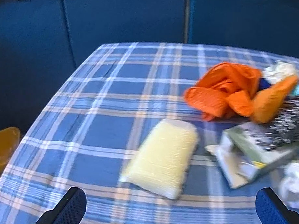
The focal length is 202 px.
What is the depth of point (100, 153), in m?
0.209
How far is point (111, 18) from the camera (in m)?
0.516
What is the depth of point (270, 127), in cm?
18.1
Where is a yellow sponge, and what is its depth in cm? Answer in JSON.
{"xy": [162, 157], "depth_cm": 18.2}
